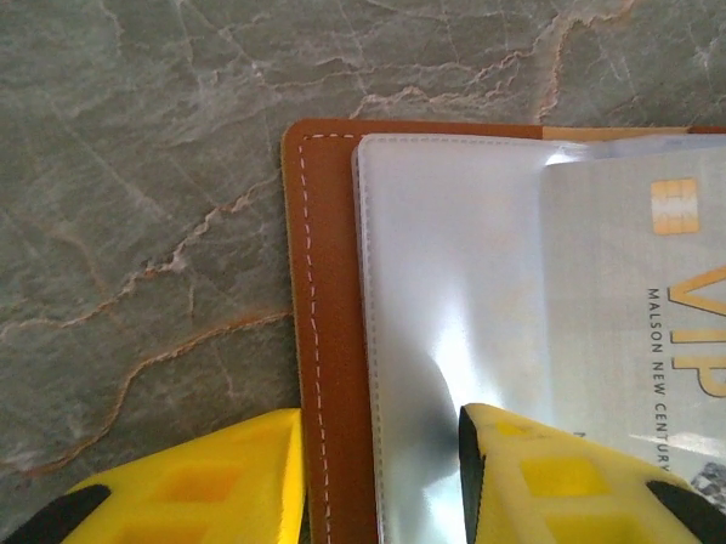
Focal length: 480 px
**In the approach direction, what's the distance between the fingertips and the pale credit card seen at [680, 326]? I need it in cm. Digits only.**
1.3

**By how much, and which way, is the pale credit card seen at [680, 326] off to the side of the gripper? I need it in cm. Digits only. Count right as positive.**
6.0

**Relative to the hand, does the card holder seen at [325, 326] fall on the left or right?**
left

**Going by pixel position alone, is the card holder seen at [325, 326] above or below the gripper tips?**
above

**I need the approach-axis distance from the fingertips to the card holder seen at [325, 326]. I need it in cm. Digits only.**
0.6

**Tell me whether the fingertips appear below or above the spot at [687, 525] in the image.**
above

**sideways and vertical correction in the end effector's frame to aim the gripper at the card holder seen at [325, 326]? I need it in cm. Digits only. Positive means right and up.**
-1.2, 2.1

